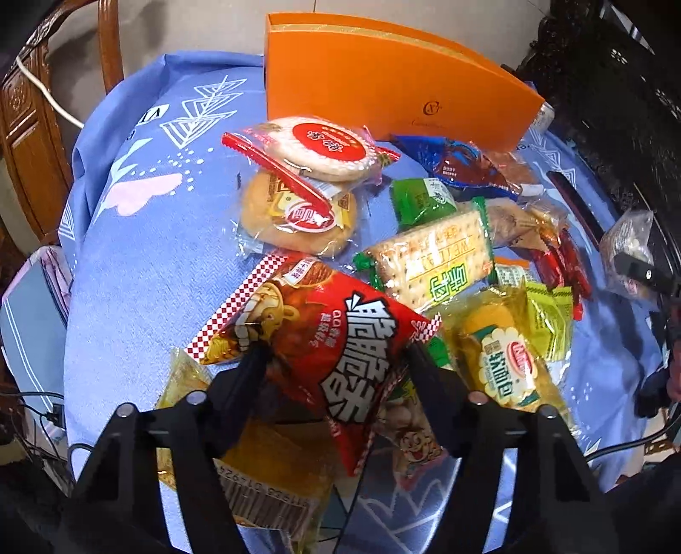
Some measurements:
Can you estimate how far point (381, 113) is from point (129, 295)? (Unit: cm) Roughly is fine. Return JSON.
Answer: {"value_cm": 27}
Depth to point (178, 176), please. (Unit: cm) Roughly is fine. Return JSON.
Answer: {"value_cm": 20}
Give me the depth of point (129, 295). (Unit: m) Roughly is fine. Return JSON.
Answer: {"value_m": 0.14}
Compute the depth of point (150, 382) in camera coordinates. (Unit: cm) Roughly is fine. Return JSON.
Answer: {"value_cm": 12}
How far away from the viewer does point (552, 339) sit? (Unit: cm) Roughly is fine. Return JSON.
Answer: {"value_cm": 13}
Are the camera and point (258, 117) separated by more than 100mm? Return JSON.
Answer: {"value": true}
